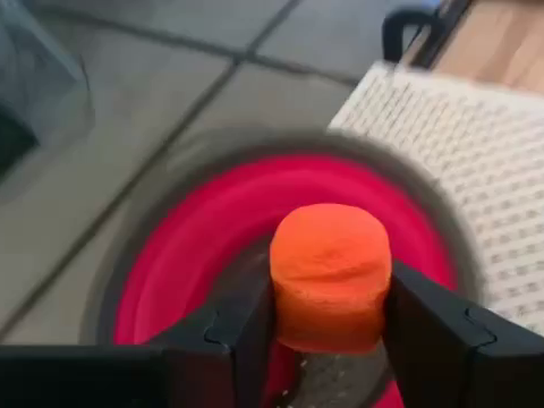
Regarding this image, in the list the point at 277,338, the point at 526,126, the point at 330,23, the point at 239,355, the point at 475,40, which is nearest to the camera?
the point at 239,355

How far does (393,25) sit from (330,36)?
155.5 centimetres

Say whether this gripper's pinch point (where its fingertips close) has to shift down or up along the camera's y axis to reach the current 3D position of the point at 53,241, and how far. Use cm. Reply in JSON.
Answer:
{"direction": "down", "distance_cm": 17.2}

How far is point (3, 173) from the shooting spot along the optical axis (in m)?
2.395

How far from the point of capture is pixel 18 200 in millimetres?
2201

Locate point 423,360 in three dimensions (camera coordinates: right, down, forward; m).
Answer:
(0.030, 0.032, 0.071)

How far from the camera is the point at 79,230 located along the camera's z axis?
1.890 metres

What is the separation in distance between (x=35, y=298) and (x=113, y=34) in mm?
2027

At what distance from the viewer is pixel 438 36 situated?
51.4 centimetres

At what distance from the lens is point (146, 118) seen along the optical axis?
7.116 feet

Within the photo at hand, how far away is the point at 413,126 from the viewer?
28.8 centimetres

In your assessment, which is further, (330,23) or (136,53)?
(136,53)

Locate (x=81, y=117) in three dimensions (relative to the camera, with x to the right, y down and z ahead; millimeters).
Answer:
(-1214, -553, 2420)

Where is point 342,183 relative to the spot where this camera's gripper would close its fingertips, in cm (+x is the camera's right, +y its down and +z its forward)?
(2.3, -3.2, 10.0)

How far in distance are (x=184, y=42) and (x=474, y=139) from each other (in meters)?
2.530

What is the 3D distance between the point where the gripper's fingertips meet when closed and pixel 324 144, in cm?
12.6

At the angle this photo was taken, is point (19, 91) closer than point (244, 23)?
No

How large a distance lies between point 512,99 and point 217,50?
2.245 meters

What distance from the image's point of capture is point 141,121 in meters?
2.168

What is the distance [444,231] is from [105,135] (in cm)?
234.2

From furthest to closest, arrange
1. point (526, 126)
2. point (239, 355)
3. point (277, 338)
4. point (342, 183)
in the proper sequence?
point (526, 126), point (342, 183), point (277, 338), point (239, 355)

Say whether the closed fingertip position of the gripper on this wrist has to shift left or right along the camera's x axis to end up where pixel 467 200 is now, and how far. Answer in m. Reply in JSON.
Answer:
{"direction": "right", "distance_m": 0.117}

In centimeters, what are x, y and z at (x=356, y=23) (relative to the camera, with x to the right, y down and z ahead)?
(45.4, -97.0, 194.3)

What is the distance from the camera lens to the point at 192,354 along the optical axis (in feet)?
0.135

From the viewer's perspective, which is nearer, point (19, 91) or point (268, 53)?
point (268, 53)

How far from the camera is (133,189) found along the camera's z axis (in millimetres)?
1898

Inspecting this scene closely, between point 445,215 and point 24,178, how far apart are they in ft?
8.664
